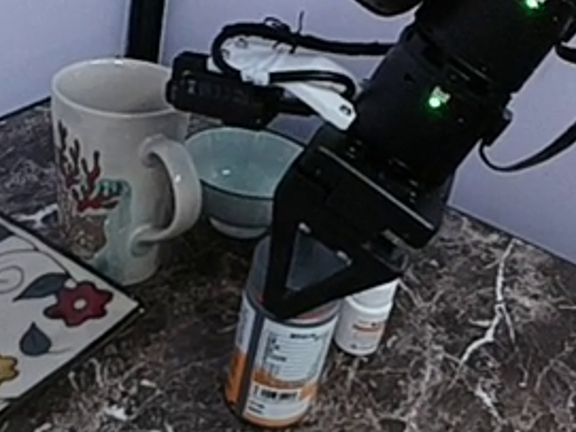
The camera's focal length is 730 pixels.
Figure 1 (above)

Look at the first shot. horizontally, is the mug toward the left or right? left
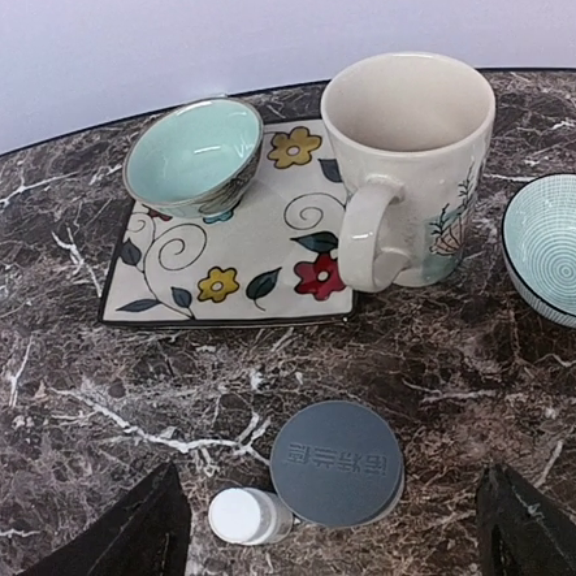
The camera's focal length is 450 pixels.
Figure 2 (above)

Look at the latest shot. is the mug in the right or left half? right
